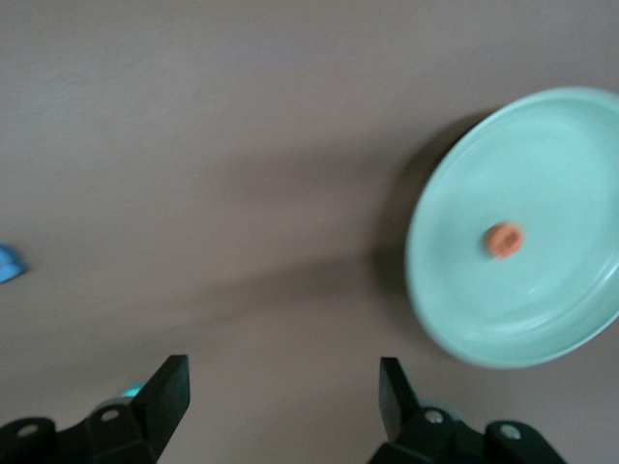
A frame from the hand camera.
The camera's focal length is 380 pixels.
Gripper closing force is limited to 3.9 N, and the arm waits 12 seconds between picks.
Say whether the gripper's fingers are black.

Yes, they're black.

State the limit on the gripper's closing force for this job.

3.9 N

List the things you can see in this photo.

A mint-green plate, a small orange object, a partly visible blue object, a bit of bright teal, black gripper fingers and a plain greyish surface.

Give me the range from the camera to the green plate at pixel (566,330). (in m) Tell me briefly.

The z-distance from the camera to the green plate at pixel (566,330) is 0.29 m.

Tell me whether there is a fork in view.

No, there is no fork in view.

